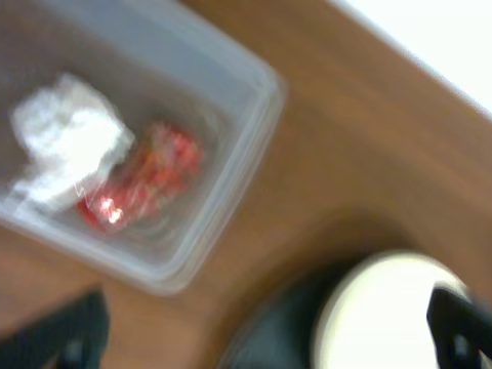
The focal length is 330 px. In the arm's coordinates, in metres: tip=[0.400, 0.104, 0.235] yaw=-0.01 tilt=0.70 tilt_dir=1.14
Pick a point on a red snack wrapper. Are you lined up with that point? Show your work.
Red snack wrapper: pixel (154, 174)
Where the gripper would land if lowered vertically: (186, 261)
Offset right in the picture: about -0.035 m
Offset up in the picture: about 0.077 m
Picture right, in the arm's axes = (cos(yaw), sin(yaw)) = (cos(-0.01), sin(-0.01)) = (1.000, -0.010)
Picture up, in the arm's axes = (-sin(yaw), cos(yaw)) = (0.010, 1.000)
Move = offset right * picture right + offset up * picture up = -0.035 * (1.000, -0.010) + 0.077 * (0.010, 1.000) = (-0.034, 0.077) m
Goal = tip + move = (0.400, 0.104) + (-0.034, 0.077) = (0.366, 0.181) m
Length of the move = sqrt((-0.034)^2 + 0.077^2) = 0.084 m
Lined up (within 0.02 m)? 0.084 >= 0.02, so no
